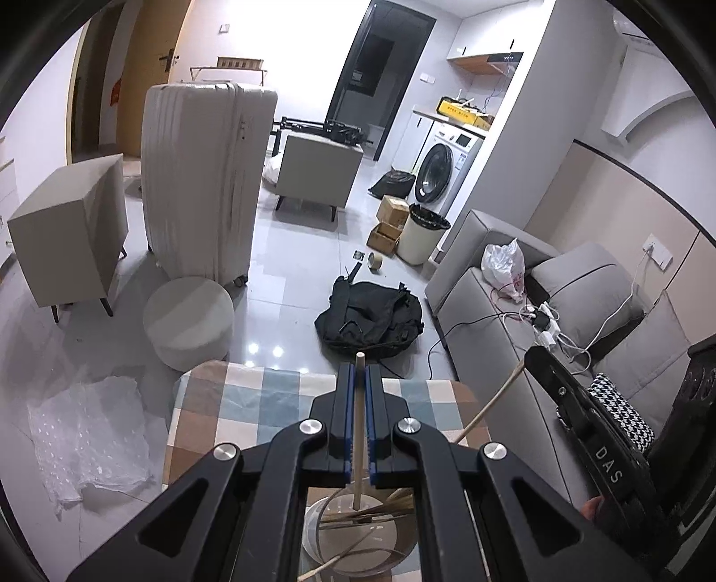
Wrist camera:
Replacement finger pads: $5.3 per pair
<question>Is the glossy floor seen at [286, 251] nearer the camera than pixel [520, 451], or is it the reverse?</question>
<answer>Pixel [520, 451].</answer>
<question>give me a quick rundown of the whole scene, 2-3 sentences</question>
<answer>A black gripper is at a table with a checked cloth, above a round container holding thin sticks. Behind it is a living space with a shiny pale floor, a grey sofa on the right, a black bag on the floor and a large white suitcase on the left. A front-loading washer and some cardboard boxes are further back.</answer>
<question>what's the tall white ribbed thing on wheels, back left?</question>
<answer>It's a large hard-shell suitcase.</answer>
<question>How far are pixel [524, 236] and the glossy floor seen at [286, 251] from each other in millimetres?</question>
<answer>It comes to 1114 mm.</answer>
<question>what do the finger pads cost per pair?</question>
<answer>$5.3 per pair</answer>
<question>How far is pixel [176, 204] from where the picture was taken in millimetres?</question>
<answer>About 585 mm from the camera.</answer>
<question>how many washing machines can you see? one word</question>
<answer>One</answer>
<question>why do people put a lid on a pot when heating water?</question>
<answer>The lid traps heat and steam, so the water boils faster.</answer>
